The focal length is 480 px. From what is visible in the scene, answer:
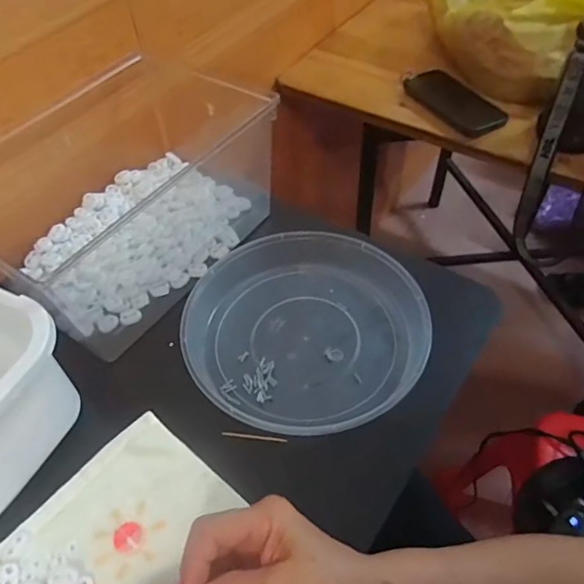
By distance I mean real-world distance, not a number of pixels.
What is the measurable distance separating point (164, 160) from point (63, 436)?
1.247ft

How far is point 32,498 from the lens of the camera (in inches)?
16.05

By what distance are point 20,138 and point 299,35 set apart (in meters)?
0.609

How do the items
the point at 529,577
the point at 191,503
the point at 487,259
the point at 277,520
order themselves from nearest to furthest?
the point at 277,520
the point at 529,577
the point at 191,503
the point at 487,259

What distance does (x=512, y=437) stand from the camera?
0.751m

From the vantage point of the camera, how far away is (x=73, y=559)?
359 mm

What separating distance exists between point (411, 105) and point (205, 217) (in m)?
0.412

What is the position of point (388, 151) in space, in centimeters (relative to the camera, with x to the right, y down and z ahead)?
(33.7, -48.3, 177.1)

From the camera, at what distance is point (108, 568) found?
352 millimetres

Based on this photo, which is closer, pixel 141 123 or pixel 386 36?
pixel 141 123

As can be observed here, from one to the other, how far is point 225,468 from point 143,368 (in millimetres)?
137

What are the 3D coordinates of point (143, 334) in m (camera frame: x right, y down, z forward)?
(-0.161, 0.049, 0.511)

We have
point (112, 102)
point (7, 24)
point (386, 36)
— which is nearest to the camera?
point (7, 24)

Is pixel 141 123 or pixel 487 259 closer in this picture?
pixel 141 123

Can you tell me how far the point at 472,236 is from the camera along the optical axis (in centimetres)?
162.5

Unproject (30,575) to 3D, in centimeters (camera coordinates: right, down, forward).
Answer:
(-20.5, 22.3, 35.0)

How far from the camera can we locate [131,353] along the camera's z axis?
1.643ft

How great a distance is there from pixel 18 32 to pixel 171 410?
39.2cm

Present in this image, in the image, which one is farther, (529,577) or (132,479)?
(132,479)

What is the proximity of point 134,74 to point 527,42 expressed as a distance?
1.774ft

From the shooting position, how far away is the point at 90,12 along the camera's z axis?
54.6cm

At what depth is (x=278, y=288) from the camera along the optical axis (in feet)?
1.724

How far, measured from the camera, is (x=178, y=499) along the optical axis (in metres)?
0.386
